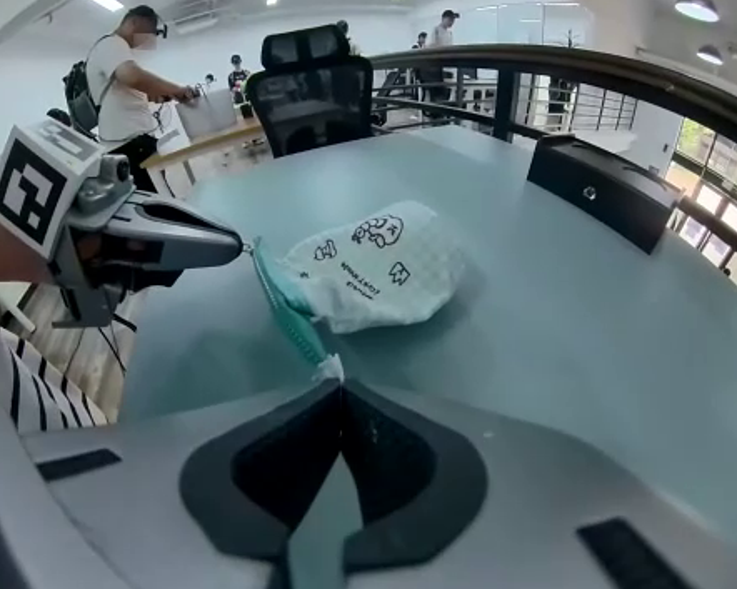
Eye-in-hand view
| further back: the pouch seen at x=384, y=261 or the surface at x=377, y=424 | The pouch seen at x=384, y=261. |
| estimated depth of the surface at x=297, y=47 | 26.3 in. |
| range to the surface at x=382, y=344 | 8.5 in. |
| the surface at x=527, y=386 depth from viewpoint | 7.2 in. |
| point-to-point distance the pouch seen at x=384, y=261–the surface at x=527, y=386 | 6.1 in. |
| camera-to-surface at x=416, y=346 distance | 8.4 in. |
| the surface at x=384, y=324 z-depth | 8.0 in. |
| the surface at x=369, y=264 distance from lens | 8.7 in. |
